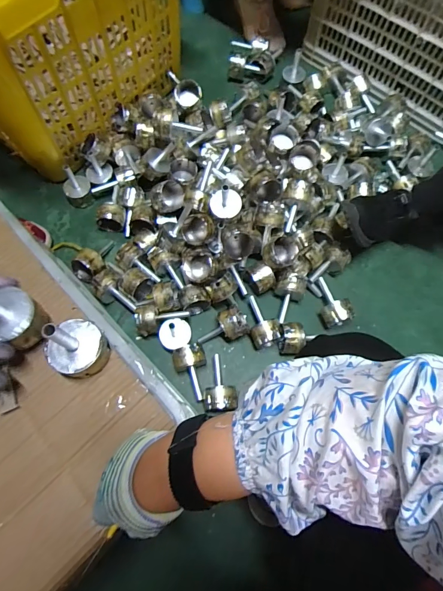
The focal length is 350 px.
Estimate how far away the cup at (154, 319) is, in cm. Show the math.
Endpoints: (136, 327), (188, 312)
Real size: about 11.3 cm
Apparent size = sqrt((188 - 136)^2 + (327 - 312)^2) = 54 px
Distance from the camera = focal length * real size / apparent size = 350 * 11.3 / 54 = 73.2 cm
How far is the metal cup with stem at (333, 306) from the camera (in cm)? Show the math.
Endpoints: (322, 276), (338, 326)
Real size: about 11.0 cm
Apparent size = sqrt((338 - 322)^2 + (326 - 276)^2) = 52 px
Distance from the camera = focal length * real size / apparent size = 350 * 11.0 / 52 = 74.0 cm
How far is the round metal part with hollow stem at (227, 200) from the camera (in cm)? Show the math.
Endpoints: (225, 185), (225, 219)
Real size: about 6.6 cm
Apparent size = 219 - 185 = 34 px
Distance from the camera = focal length * real size / apparent size = 350 * 6.6 / 34 = 67.9 cm
